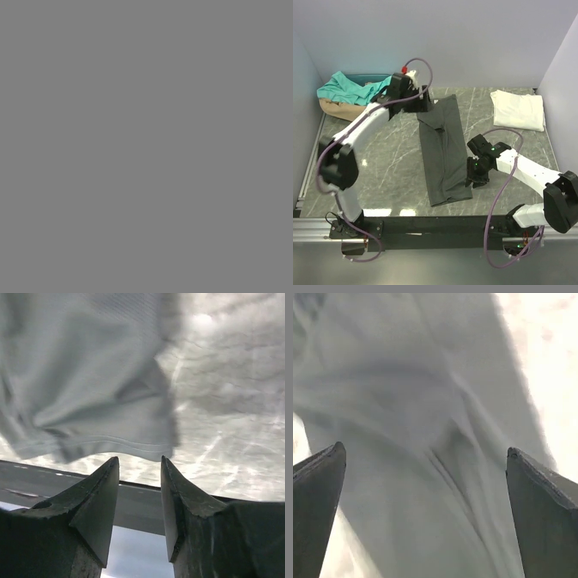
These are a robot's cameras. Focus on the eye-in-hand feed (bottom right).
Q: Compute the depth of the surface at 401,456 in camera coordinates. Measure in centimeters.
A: 30.6 cm
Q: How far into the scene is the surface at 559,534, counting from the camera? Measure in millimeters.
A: 87 mm
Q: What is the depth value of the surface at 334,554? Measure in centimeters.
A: 29.4 cm
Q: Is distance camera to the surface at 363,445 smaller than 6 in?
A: no
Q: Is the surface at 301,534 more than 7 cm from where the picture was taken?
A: yes
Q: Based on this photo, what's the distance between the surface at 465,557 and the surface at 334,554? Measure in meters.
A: 0.128 m
